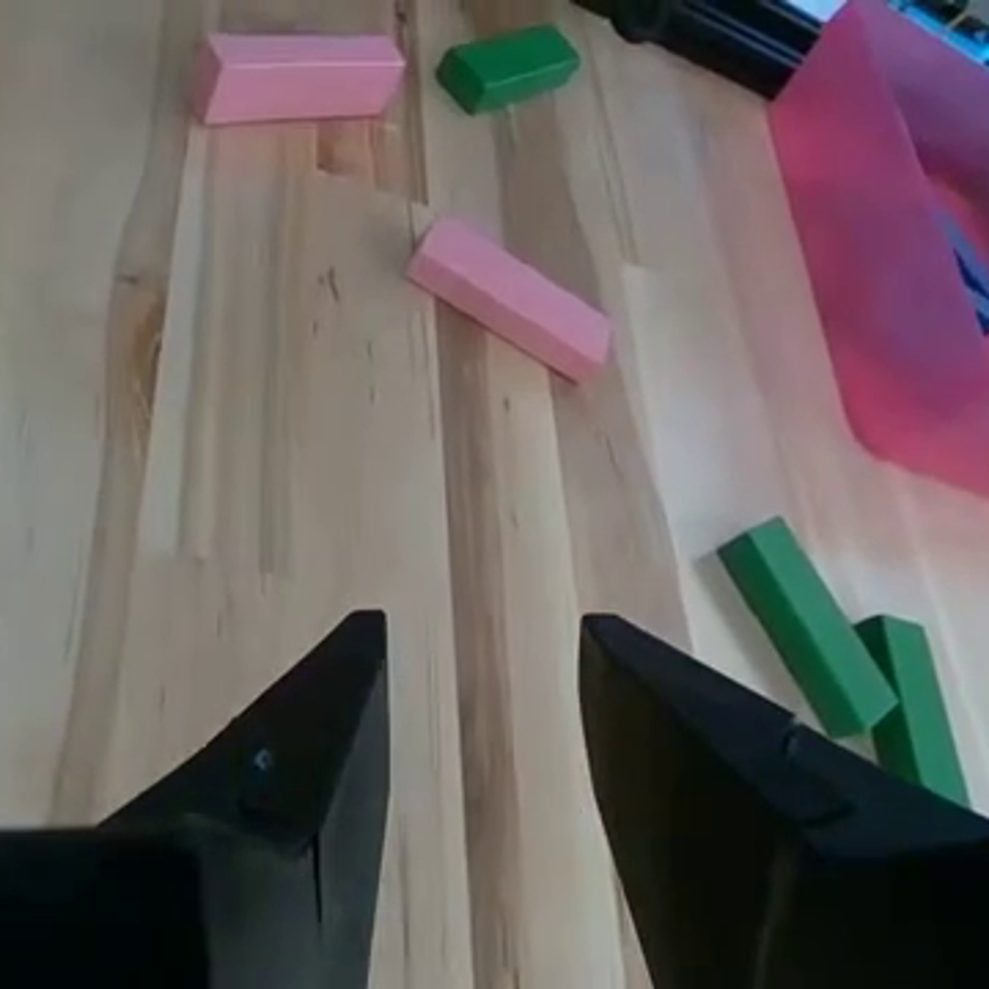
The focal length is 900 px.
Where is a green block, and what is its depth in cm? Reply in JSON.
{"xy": [784, 592], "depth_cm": 29.9}
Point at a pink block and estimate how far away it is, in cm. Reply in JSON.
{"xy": [473, 276], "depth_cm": 30.1}
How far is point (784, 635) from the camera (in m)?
0.302
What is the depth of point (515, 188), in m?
0.356
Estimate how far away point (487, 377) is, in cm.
30.1
